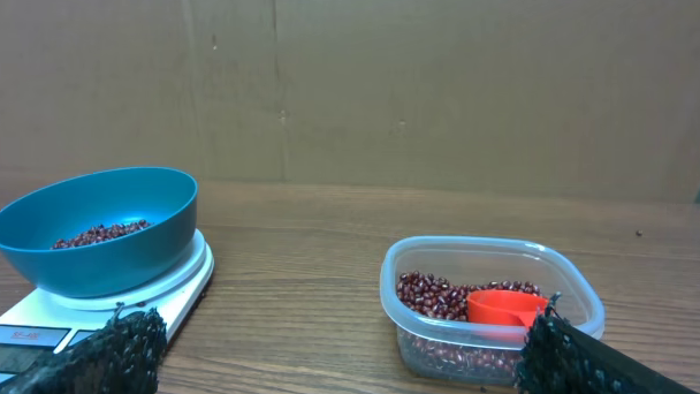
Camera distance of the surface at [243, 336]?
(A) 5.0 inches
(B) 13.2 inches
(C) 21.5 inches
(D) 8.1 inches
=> B
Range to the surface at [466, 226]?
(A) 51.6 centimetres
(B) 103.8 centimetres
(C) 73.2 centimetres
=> A
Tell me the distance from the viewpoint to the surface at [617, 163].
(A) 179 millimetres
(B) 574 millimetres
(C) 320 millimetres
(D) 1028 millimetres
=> B
